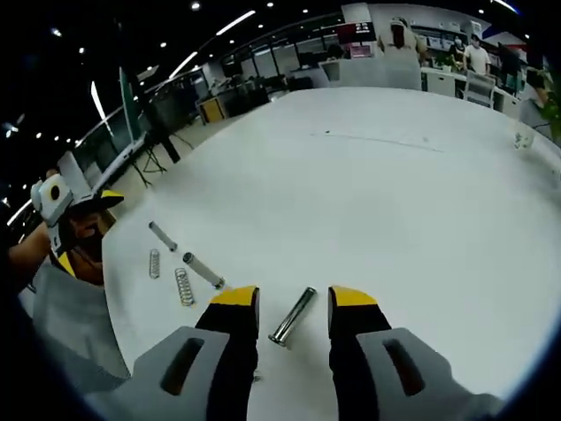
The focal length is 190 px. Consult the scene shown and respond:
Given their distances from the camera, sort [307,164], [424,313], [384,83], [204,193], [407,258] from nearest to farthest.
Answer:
[424,313], [407,258], [307,164], [204,193], [384,83]

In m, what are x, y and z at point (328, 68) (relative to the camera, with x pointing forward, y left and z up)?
(1.766, -0.580, 1.752)

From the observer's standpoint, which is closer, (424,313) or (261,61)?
(424,313)

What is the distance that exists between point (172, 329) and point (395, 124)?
570 millimetres

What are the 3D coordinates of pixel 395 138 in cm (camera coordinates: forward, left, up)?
(31.1, -23.6, 14.8)

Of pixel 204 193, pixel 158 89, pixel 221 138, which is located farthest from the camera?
pixel 158 89

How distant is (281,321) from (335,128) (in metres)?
0.417

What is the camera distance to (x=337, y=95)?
0.680 metres

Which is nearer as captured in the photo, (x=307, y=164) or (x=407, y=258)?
(x=407, y=258)

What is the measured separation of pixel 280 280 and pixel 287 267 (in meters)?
0.016

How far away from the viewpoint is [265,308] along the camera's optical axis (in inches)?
6.35

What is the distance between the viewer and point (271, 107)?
792mm

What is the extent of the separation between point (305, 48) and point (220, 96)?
105.33 inches

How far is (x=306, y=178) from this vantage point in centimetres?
29.1

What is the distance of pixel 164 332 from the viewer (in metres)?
0.158

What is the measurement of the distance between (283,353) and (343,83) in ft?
4.005

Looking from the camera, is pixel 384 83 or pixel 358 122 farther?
pixel 384 83

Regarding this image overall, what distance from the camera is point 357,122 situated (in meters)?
0.410

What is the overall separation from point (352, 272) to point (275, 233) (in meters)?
0.105

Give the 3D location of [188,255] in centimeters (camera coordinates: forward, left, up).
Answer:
(16.1, 8.9, -4.3)

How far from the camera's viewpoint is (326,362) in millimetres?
109

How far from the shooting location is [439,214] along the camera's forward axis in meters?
0.165

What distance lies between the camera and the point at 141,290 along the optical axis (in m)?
0.216
